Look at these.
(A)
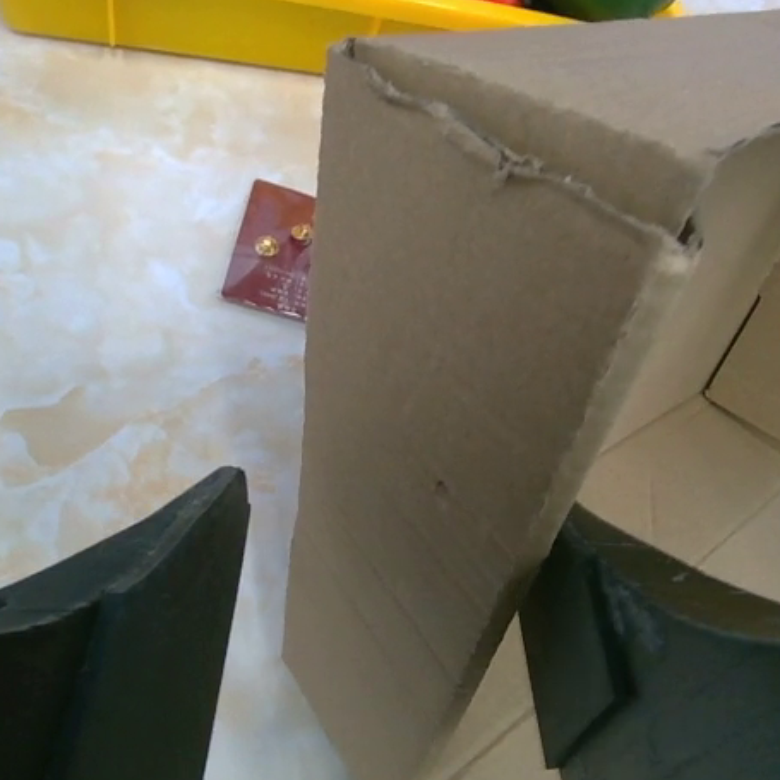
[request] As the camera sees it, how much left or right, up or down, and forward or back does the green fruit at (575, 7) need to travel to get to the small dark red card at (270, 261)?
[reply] Left: 0.151 meters, then down: 0.139 meters, then back: 0.039 meters
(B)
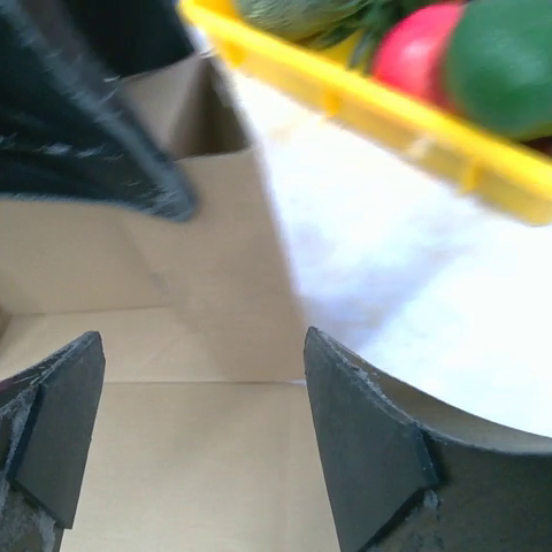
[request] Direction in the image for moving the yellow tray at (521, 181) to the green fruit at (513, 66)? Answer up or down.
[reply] Up
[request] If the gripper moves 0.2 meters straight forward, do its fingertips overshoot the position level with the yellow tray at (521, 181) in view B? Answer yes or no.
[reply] Yes
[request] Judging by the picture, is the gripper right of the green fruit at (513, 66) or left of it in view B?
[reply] Left
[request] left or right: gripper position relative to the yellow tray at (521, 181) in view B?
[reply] Left
